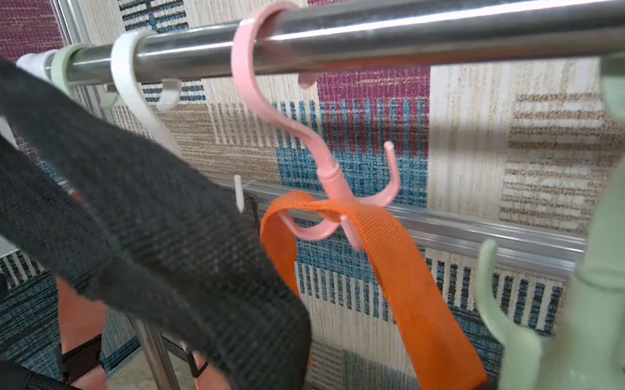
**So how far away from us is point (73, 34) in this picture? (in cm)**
63.2 cm

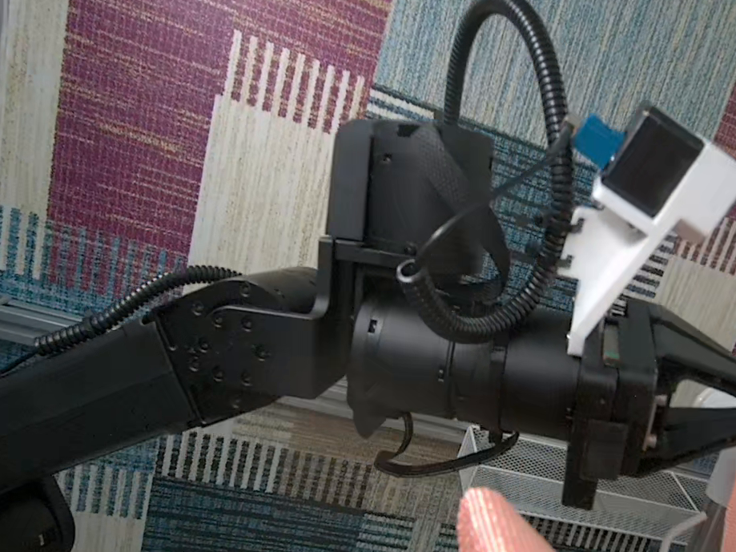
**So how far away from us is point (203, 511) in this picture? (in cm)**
69.6 cm

